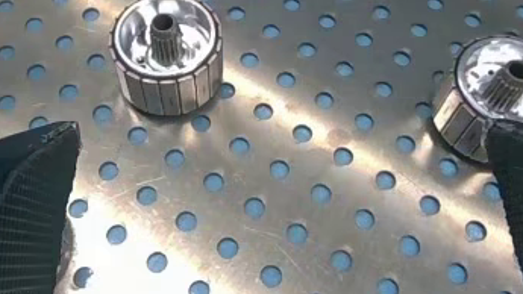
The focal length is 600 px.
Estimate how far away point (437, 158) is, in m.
0.23
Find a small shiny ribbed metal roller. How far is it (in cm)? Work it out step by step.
Pixel: (165, 38)
Edges: (111, 53), (222, 53)
Size in the image = 222 − 111 = 111 px
Real size ≈ 4.1 cm
Distance = focal length × real size / size in the image = 600 × 4.1 / 111 = 22.2 cm
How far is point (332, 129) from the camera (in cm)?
23.6
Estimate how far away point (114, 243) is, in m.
0.21
